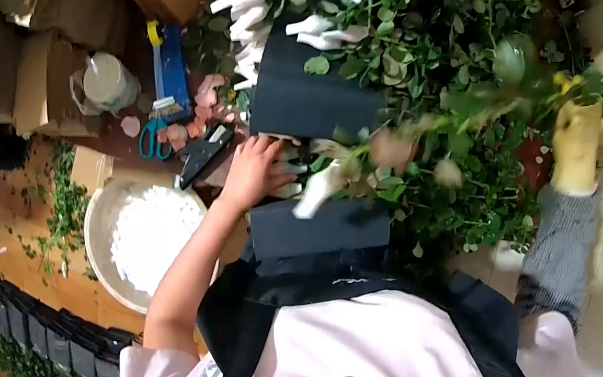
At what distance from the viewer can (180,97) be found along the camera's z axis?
1.990 feet

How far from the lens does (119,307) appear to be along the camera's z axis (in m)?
1.345

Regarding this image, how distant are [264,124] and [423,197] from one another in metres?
0.349

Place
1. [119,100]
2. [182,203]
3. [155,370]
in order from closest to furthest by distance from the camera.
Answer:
[155,370] < [119,100] < [182,203]

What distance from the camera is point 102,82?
0.476 meters

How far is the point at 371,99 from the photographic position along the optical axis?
1.922ft

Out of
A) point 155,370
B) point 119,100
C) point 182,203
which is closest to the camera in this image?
point 155,370

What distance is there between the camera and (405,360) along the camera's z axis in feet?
0.711

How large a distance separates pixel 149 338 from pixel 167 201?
89.0 cm

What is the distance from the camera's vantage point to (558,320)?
23.9 centimetres

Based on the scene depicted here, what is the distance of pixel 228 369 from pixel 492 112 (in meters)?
0.329

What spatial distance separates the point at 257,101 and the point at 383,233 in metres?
0.320

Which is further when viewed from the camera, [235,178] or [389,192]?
[389,192]

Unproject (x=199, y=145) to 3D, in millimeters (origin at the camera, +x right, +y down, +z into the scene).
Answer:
(-208, -81, 623)

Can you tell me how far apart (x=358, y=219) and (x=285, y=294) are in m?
0.223

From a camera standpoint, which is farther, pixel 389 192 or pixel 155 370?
pixel 389 192

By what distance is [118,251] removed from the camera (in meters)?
1.160

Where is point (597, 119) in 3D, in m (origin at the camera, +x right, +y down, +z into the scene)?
(0.382, -0.079, 0.278)

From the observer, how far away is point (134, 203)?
1.177 m

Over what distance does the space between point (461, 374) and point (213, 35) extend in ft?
2.369

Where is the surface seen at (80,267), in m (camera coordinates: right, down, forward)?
(-1.131, 0.424, 1.313)

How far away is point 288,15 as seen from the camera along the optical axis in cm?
54.6
